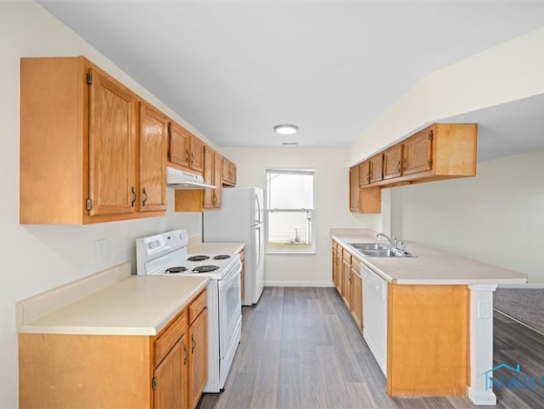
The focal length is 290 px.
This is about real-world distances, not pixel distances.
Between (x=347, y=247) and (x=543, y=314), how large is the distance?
2.80 m

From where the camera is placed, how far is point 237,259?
2898 millimetres

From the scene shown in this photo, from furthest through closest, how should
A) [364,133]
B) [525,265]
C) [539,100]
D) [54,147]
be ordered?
[525,265] → [364,133] → [539,100] → [54,147]

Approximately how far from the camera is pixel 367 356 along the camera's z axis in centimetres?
274

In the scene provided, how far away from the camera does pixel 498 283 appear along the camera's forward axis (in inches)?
80.1

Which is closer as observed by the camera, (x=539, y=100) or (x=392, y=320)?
(x=539, y=100)

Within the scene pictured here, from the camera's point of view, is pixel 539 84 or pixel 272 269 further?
pixel 272 269

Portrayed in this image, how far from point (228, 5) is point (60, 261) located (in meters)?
1.61

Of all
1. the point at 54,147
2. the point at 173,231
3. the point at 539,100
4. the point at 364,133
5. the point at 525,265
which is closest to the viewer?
the point at 54,147

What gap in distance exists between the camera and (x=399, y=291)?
2.19 meters

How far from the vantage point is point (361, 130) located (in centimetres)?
383

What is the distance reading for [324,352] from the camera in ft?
9.29

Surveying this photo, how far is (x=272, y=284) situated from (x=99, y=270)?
3395mm

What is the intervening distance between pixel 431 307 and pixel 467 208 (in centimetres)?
344

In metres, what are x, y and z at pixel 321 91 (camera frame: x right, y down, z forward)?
(0.43, -0.98, 2.47)

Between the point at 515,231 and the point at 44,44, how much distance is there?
635 cm

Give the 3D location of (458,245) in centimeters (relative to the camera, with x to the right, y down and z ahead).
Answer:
(321, 71, 481)

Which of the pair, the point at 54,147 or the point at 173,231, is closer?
the point at 54,147

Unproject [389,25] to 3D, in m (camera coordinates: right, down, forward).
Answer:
(0.64, -0.97, 1.53)

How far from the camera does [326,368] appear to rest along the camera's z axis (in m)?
2.56

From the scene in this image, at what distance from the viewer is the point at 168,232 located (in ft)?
9.29

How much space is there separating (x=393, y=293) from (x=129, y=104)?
2237 mm

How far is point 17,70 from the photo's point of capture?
1.34 metres
